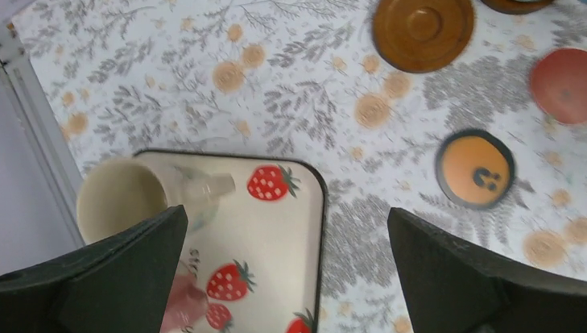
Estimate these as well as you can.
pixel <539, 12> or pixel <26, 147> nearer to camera Pixel <539, 12>.
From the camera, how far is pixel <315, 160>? 414 millimeters.
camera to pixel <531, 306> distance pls 60 millimeters.
